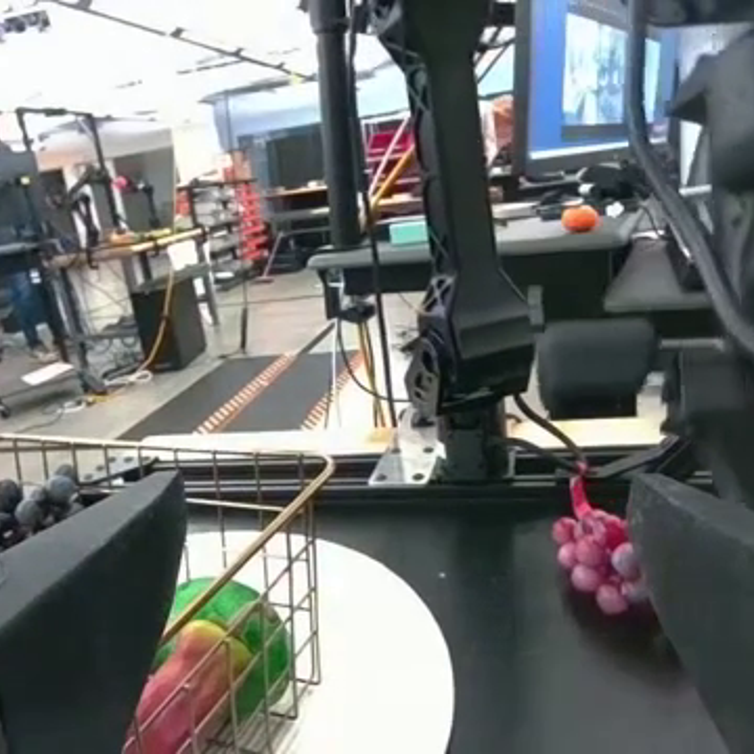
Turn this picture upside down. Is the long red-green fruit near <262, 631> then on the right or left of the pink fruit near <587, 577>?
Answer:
Right.
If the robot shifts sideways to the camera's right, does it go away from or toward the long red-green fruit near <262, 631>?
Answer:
Away from.
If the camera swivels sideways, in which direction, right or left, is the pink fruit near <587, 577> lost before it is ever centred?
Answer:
Left.
